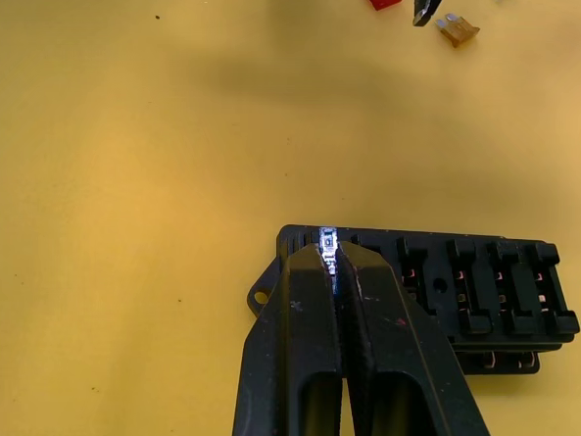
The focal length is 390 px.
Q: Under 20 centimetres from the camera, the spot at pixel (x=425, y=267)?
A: Yes.
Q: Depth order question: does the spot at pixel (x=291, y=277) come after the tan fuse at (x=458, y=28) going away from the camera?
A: No.
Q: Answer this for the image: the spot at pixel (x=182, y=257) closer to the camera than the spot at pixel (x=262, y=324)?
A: No.
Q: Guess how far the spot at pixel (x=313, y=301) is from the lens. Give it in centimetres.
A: 6.8
